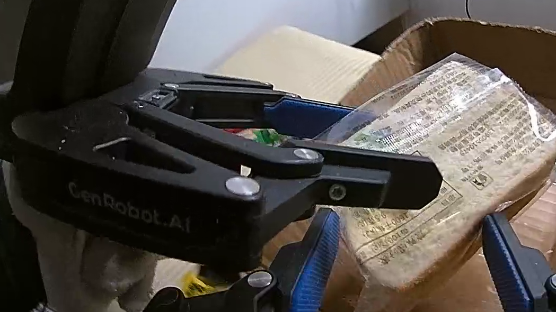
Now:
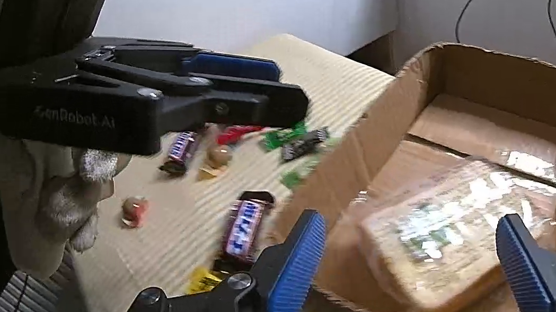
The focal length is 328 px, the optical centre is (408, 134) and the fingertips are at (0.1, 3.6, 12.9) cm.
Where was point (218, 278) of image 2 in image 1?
[203, 283]
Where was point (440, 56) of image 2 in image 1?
[433, 33]
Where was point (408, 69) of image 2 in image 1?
[394, 50]
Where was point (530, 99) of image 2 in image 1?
[536, 73]
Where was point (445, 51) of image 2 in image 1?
[437, 27]
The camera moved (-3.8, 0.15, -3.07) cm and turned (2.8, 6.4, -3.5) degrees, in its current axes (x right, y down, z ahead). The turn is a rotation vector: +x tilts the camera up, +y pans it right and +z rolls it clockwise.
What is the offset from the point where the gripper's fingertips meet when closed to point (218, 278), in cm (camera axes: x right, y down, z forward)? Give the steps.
Match in image 1: (203, 283)
Lens distortion: too large to triangulate
Depth by eye ≈ 20.3 cm
Right of the camera ≈ -14.7 cm
Down from the camera ≈ 11.2 cm
From the fingertips = (right, down, depth) − fingertips = (-14.7, 11.2, 20.3) − (0.1, 3.6, 12.9) = (-14.8, 7.6, 7.4) cm
Between the fingers? no
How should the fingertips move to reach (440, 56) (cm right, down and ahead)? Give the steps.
Match in image 1: (433, 33)
Lens distortion: small
Without the rotation = (433, 33) rotated by (-2.8, -6.4, 3.5) degrees = (402, 51)
Shift in x = 402 − 440 = -38 px
Pixels from centre = 402 − 408 = -6 px
Depth = (focal length × move right − pixels from centre × move ahead) ÷ shift = (328 × (-3.8) − (-6) × (-3.07)) ÷ (-38) = (-1246.4 − 18.42) ÷ (-38) = -1264.82 ÷ (-38) = 33.3 cm
Right of the camera ≈ 3.3 cm
Down from the camera ≈ -8.1 cm
From the fingertips = (right, down, depth) − fingertips = (3.3, -8.1, 33.3) − (0.1, 3.6, 12.9) = (3.2, -11.7, 20.4) cm
Between the fingers? no
